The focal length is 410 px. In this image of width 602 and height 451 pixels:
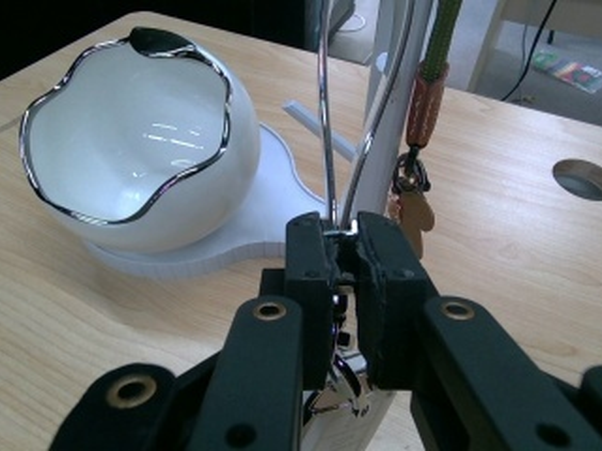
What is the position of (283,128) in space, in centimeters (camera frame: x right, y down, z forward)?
(-1.6, -8.7, 36.8)

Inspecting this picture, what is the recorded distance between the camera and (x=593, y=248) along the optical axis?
0.281 metres

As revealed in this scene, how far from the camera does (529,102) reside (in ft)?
5.084

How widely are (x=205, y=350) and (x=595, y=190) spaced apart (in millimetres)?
326

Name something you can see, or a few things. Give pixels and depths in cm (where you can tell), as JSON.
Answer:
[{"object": "small charm", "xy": [416, 215], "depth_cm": 22.4}, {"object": "green cord", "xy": [443, 38]}, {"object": "post", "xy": [397, 85], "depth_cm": 17.5}]

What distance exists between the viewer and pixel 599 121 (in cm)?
147.7

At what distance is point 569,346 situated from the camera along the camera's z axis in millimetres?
235

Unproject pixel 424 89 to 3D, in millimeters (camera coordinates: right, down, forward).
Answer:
(52, -57, 171)

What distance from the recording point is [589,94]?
158.1cm

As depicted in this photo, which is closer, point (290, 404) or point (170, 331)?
point (290, 404)

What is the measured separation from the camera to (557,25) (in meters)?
1.189

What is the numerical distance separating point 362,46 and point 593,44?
1.079 meters

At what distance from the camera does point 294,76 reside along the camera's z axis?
42.7cm

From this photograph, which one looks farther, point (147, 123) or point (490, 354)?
point (147, 123)

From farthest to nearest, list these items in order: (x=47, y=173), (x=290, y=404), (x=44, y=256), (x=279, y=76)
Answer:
(x=279, y=76) > (x=44, y=256) > (x=47, y=173) > (x=290, y=404)

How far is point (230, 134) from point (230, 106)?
0.016 meters

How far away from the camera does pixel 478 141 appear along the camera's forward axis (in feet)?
1.172

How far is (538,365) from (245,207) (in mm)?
205
